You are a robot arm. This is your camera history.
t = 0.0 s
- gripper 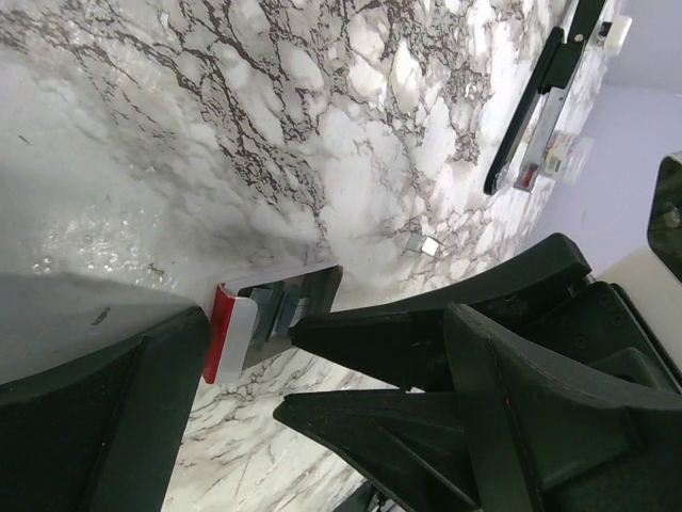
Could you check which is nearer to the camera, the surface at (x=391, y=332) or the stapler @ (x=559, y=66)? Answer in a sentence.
The closer one is the surface at (x=391, y=332).
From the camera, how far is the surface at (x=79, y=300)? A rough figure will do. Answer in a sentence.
It's 110 mm away.
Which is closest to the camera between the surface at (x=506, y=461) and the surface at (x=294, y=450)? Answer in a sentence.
The closer one is the surface at (x=506, y=461).
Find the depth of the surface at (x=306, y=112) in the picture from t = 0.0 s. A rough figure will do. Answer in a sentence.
Its depth is about 152 mm.
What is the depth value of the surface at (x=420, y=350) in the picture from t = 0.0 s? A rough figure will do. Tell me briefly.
About 186 mm from the camera.
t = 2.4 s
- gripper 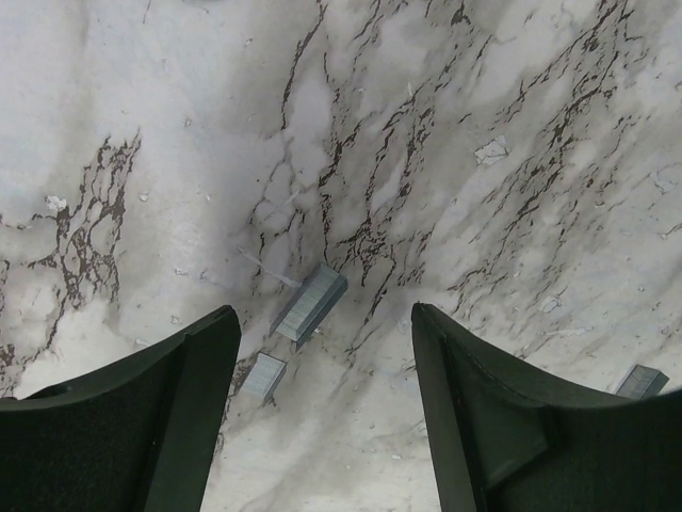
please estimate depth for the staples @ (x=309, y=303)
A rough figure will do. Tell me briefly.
About 159 mm from the camera.
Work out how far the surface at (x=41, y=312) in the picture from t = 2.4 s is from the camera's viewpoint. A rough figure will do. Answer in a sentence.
It's roughly 154 mm from the lens.
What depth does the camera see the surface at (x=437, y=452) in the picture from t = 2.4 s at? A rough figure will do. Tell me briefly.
Close to 115 mm.
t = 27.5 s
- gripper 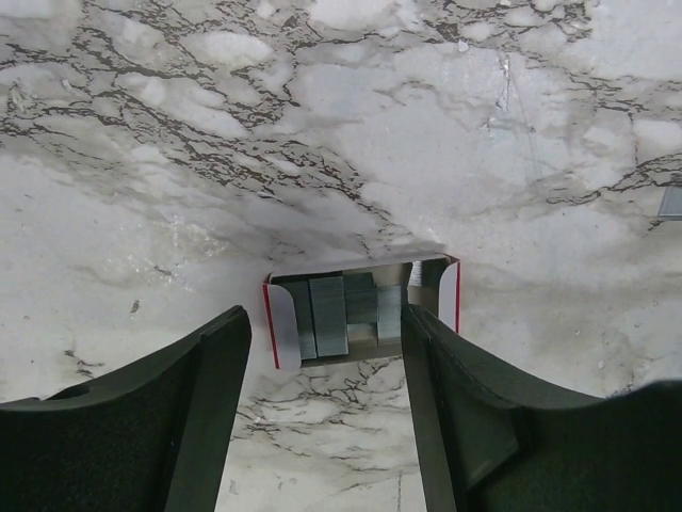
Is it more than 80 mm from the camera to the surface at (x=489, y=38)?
yes
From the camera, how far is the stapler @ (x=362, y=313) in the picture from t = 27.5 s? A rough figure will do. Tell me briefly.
Roughly 165 mm from the viewpoint.
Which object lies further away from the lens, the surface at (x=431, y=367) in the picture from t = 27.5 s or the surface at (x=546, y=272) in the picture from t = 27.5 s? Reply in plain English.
Looks like the surface at (x=546, y=272) in the picture from t = 27.5 s.
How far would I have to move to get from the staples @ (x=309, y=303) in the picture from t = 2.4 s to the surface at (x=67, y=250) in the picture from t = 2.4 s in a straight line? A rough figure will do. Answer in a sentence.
I get 87 mm.
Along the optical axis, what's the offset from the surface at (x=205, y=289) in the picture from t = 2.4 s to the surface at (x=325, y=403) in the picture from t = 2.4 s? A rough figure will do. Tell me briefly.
Around 26 mm deeper.
